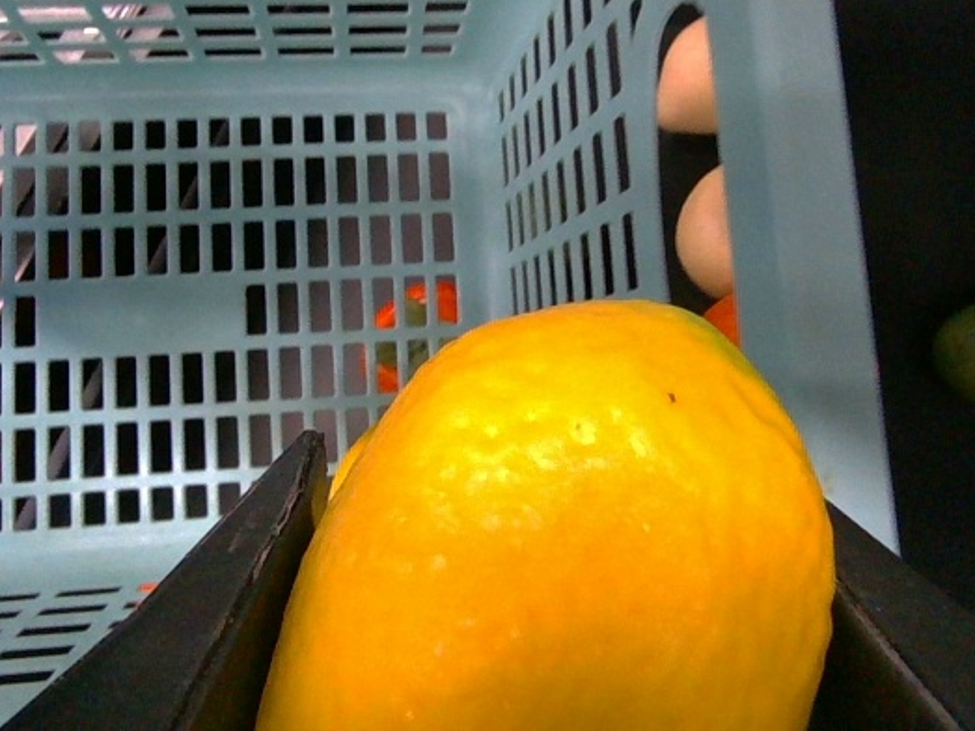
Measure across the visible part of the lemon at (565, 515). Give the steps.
Real size ≈ 4.9 cm
Edge pixels: (323, 515), (828, 515)
Size in pixels = 828 - 323 = 505 px
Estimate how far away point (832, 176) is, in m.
0.140
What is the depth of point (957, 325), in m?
0.413
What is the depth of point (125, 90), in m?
0.324
